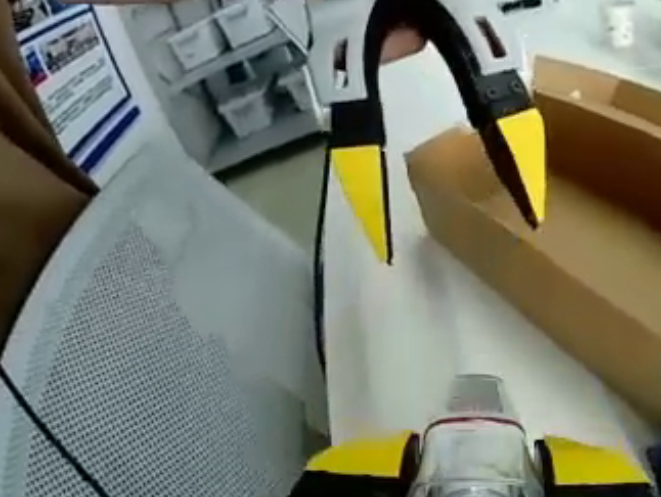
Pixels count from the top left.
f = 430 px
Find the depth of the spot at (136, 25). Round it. 80 in.
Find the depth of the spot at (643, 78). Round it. 19 in.
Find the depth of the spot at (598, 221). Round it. 13 in.
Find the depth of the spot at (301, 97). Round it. 99 in.
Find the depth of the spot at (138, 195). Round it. 13 in.
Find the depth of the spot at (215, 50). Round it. 85 in.
